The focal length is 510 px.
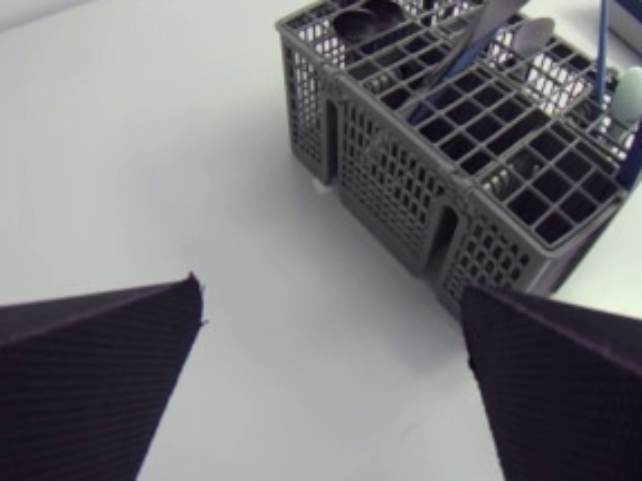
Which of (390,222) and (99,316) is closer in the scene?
(99,316)

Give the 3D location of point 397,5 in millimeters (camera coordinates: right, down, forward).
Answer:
(47, -147, 291)

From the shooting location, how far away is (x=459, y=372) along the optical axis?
0.981 feet

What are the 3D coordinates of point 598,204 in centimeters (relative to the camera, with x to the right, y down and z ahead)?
(13.2, -1.3, 21.6)

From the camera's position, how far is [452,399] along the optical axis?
0.951 ft

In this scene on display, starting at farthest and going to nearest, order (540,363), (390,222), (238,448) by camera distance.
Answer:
(390,222) > (238,448) > (540,363)

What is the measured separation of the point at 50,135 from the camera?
1.346ft

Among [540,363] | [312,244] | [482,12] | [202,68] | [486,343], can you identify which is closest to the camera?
[540,363]

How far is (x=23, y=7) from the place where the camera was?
507 mm

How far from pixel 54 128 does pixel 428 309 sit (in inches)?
14.13

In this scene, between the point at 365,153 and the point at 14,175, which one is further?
the point at 14,175

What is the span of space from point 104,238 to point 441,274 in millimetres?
241

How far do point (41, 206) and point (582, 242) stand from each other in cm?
38.4

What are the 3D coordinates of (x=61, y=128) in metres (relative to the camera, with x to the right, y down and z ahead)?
(-0.240, -0.094, 0.415)

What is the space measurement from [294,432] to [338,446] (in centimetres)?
2.7

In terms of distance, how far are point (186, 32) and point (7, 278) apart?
0.306 m

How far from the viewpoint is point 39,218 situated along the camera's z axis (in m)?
0.364

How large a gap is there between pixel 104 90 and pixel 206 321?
263mm

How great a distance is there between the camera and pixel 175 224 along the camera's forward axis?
1.184 ft

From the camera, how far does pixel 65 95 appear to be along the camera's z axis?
44.0 centimetres

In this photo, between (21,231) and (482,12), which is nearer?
(482,12)

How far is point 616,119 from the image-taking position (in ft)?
0.819

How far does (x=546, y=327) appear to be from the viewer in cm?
6.9
